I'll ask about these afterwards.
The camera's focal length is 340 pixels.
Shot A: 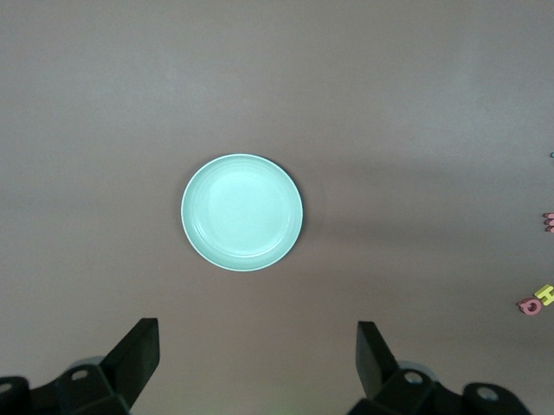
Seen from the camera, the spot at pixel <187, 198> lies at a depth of 54.7 centimeters.
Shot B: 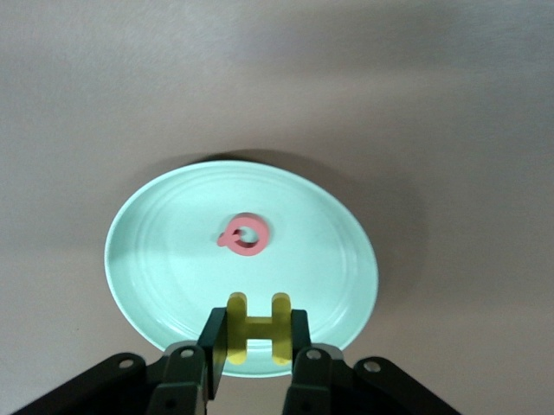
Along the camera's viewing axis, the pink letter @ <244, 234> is 24.9 centimeters out.
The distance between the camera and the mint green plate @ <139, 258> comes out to 26.2 centimeters.
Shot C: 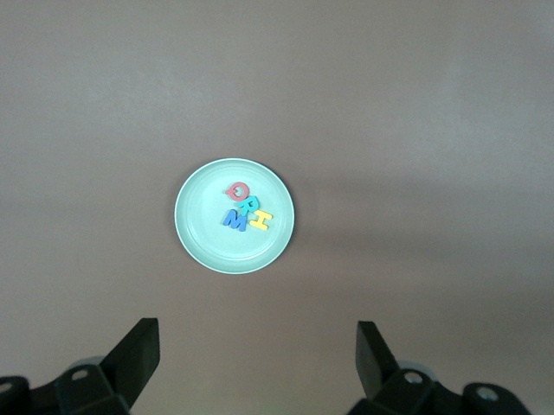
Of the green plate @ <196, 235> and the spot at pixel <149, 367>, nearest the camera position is the spot at pixel <149, 367>.
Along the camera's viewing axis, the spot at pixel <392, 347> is 65.4 centimeters out.
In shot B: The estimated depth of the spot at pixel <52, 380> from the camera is 35.7 centimeters.
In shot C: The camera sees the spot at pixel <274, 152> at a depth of 56.6 centimeters.
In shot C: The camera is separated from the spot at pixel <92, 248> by 58.5 centimeters.
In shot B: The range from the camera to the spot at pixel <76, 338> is 32.4 centimeters.
